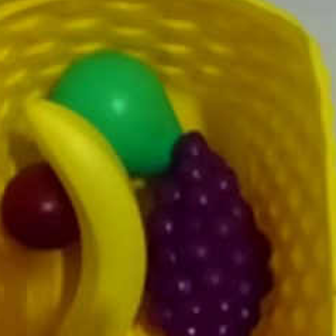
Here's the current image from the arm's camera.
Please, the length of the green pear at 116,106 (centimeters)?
6.8 centimeters
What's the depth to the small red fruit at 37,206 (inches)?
10.7 inches
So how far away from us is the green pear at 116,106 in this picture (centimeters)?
26.7 centimeters
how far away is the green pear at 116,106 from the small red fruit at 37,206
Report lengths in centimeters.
6.5 centimeters
